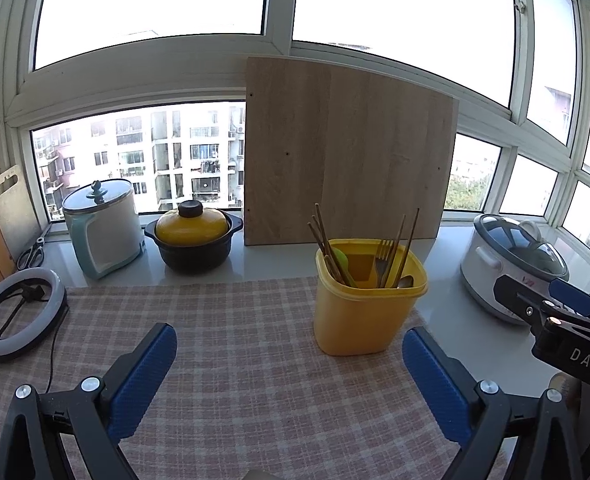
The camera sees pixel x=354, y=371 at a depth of 357 mm.
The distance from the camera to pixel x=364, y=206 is 649 mm.
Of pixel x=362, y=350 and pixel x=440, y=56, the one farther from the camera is pixel x=440, y=56.
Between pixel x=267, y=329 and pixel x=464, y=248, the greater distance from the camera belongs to pixel x=464, y=248.
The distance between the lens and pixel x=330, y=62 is 493 mm.
